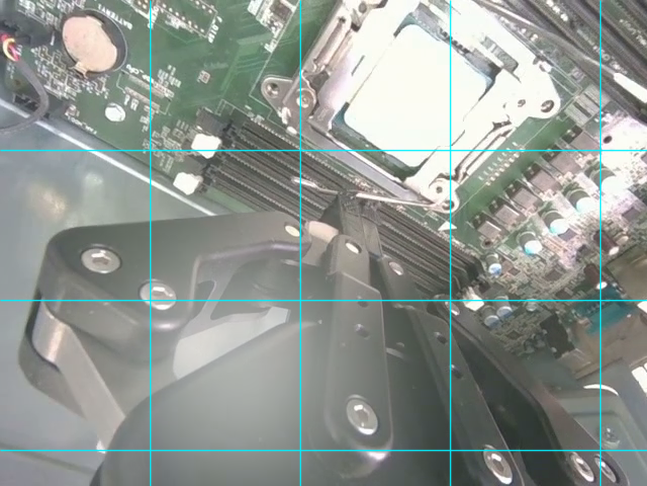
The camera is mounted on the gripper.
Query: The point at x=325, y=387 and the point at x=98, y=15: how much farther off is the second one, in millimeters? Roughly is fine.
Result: Just about 81 mm.
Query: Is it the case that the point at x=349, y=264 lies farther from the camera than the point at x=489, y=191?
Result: no
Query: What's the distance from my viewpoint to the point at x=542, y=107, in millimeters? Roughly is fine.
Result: Close to 160 mm.
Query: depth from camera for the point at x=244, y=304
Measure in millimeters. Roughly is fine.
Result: About 107 mm.
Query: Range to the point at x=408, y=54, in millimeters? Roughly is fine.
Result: About 142 mm from the camera.
